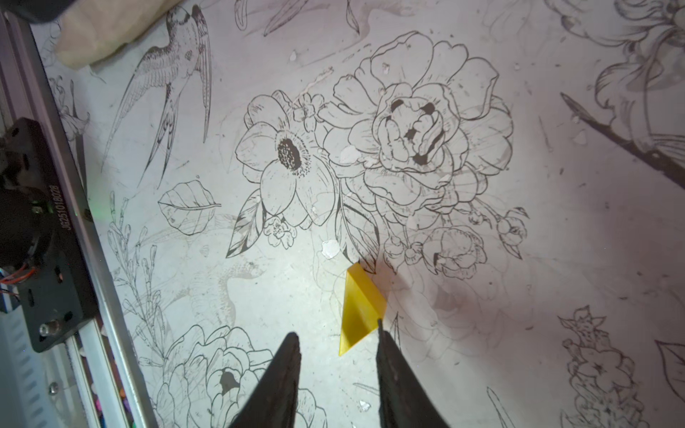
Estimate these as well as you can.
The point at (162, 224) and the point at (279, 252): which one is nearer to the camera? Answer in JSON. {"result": "point at (279, 252)"}
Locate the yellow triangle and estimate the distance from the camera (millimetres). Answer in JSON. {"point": [361, 310], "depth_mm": 118}
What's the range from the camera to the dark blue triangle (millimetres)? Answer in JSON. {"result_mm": null}
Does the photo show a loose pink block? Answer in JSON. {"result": false}
